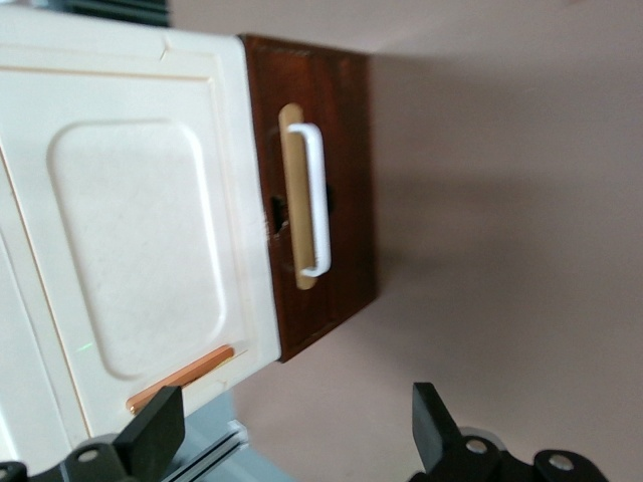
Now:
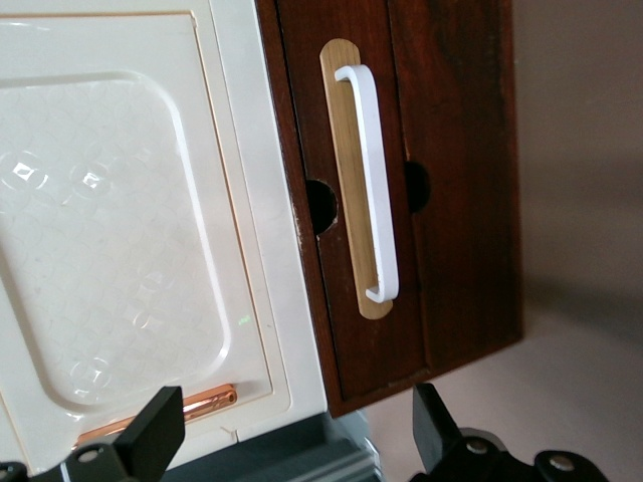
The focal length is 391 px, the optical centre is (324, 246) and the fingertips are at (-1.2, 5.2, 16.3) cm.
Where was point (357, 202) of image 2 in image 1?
[299, 211]
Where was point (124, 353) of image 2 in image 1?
[156, 331]
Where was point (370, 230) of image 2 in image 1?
[311, 229]
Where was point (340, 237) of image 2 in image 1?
[288, 235]
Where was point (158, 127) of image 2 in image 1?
[185, 158]
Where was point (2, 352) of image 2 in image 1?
[74, 337]
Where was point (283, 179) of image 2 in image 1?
[259, 195]
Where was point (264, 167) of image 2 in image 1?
[248, 187]
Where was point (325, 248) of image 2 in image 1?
[280, 242]
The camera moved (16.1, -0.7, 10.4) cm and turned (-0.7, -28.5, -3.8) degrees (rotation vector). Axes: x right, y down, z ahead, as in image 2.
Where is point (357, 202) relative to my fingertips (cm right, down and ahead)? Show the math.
Match in image 1: (299, 211)
Lens distortion: small
Without the rotation = (299, 211) rotated by (0.7, 28.5, 3.8) degrees = (508, 208)
Disparity in x = 508 - 357 = 151 px
Pixels from centre = 508 - 324 = 184 px
Depth = (focal length * move right - pixels from centre * move ahead) / disparity = (391 * 16.1 - 184 * 10.4) / 151 = (6295.1 - 1913.6) / 151 = 4381.5 / 151 = 29.0 cm
Right of the camera = (x - centre x) * depth / focal length = (357 - 324) * 29.0 / 391 = 2.4 cm
Down from the camera = (y - centre y) * depth / focal length = (202 - 246) * 29.0 / 391 = -3.3 cm
Offset = (right, down, depth) - fingertips = (2.4, -3.3, 29.0) - (-1.2, 5.2, 16.3) = (3.6, -8.5, 12.7) cm
Between the fingers? no
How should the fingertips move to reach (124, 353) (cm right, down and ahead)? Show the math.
Match in image 1: (156, 331)
Lens distortion: small
Without the rotation = (156, 331) rotated by (0.7, 28.5, 3.8) degrees = (355, 315)
Disparity in x = 355 - 124 = 231 px
Pixels from centre = 355 - 324 = 31 px
Depth = (focal length * move right - pixels from centre * move ahead) / disparity = (391 * 16.1 - 31 * 10.4) / 231 = (6295.1 - 322.4) / 231 = 5972.7 / 231 = 25.9 cm
Right of the camera ~ -13.4 cm
Down from the camera ~ 7.2 cm
Offset = (right, down, depth) - fingertips = (-13.4, 7.2, 25.9) - (-1.2, 5.2, 16.3) = (-12.2, 2.0, 9.6) cm
Between the fingers? no
